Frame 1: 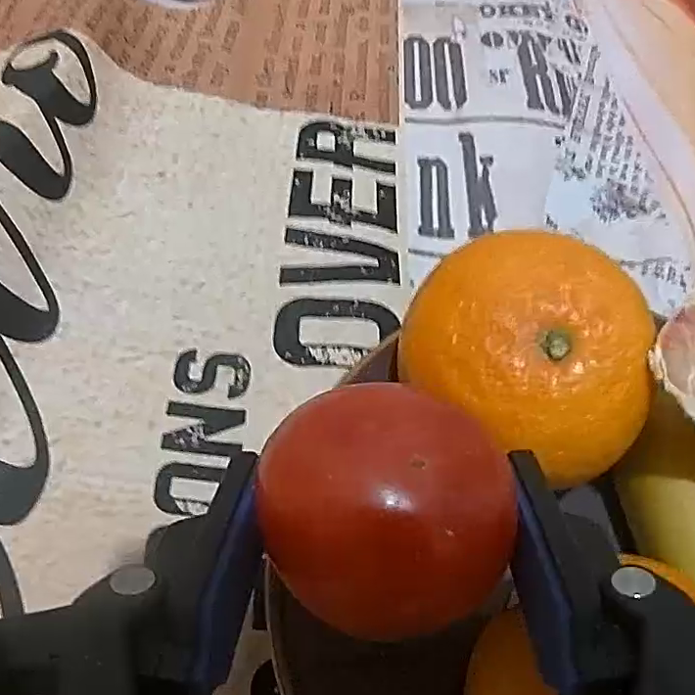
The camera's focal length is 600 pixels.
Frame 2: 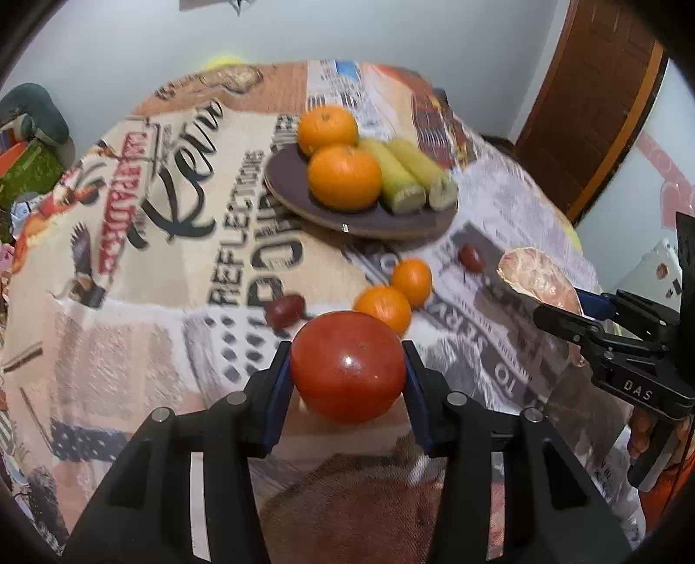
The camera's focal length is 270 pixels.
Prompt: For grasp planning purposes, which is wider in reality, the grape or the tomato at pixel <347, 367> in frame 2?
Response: The tomato

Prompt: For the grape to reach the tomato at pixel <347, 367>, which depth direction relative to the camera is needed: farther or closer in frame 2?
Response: Closer

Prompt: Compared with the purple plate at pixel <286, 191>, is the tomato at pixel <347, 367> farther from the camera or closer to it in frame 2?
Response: Closer

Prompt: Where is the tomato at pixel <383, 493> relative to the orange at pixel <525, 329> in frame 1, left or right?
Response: Left

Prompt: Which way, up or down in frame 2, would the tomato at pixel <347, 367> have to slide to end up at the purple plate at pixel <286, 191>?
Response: Up

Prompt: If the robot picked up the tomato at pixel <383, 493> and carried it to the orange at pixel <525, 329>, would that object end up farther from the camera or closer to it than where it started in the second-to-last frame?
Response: Farther

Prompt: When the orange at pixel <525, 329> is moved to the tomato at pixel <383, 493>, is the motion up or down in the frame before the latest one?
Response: Down

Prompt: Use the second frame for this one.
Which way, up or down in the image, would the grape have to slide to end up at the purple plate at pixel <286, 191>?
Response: Up

